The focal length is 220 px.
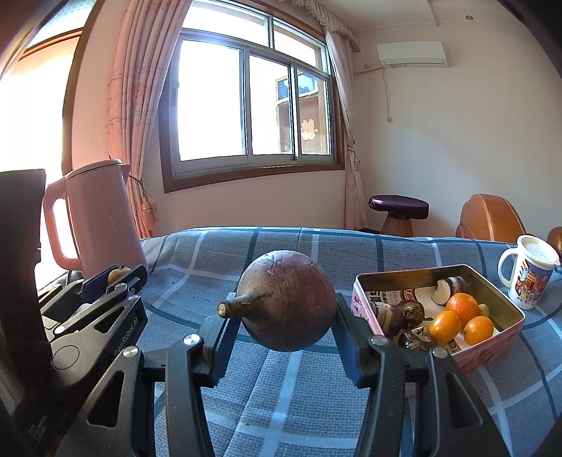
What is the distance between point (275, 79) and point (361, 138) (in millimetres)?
1280

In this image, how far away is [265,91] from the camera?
1.38 m

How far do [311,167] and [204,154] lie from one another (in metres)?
0.96

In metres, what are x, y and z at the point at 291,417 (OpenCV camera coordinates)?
(0.006, 0.139, 0.129)

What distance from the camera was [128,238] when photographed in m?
0.31

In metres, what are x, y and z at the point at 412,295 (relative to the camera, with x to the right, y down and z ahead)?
(0.182, 0.076, 0.260)

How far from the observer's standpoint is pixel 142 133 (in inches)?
28.16

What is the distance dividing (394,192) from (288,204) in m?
1.36

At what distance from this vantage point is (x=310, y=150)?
1926mm

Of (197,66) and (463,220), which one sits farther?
(463,220)

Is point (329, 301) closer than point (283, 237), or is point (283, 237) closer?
point (329, 301)

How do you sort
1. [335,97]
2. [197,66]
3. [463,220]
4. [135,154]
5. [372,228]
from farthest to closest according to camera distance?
1. [372,228]
2. [335,97]
3. [463,220]
4. [197,66]
5. [135,154]

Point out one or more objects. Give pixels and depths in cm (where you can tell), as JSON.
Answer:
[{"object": "metal tin", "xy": [506, 306]}, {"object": "big purple-brown fruit", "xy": [286, 306], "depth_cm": 8.3}]

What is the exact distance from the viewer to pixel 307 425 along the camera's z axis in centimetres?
12.1

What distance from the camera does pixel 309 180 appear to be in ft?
5.99

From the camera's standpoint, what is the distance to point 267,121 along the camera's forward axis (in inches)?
58.37

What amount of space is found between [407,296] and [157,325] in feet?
1.12

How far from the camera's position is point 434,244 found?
11.88 inches
